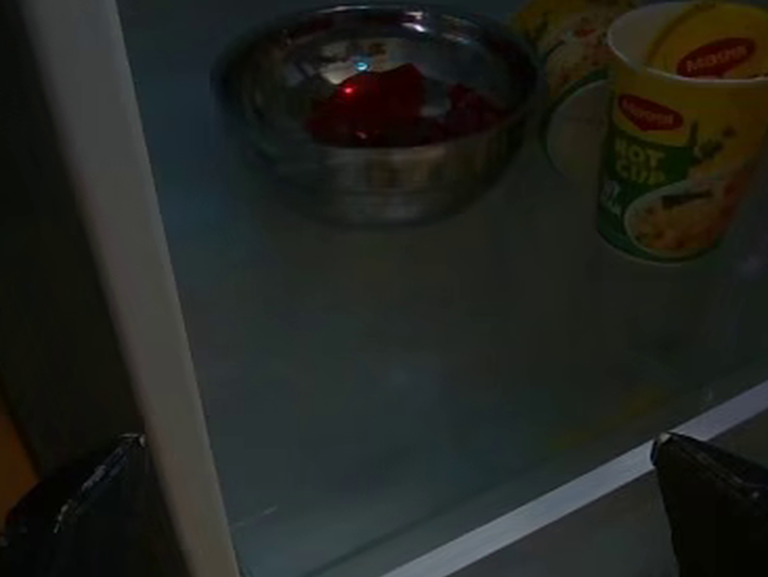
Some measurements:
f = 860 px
Find the true width of the steel bowl located at (288,66). I need it in m. Answer in JSON.
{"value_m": 0.165}

Which of these is closer to the viewer: the steel bowl located at (288,66) or the yellow paper cup located at (685,141)? Answer in JSON.
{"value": "yellow paper cup"}

